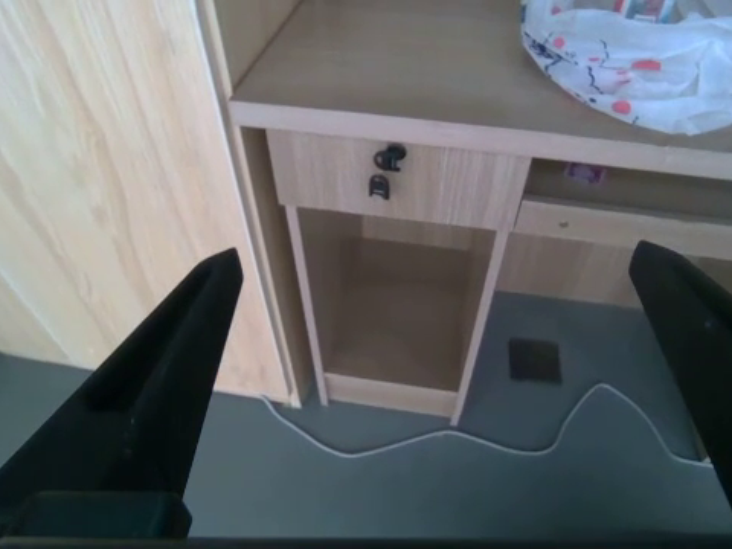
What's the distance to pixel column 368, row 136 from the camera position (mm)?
525 millimeters
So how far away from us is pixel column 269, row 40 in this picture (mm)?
615 millimeters
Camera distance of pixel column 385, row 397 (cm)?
98.6 centimeters
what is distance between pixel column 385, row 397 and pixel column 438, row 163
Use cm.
56.6 centimeters
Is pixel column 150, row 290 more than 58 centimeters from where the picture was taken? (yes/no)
Yes
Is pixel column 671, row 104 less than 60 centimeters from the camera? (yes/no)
Yes
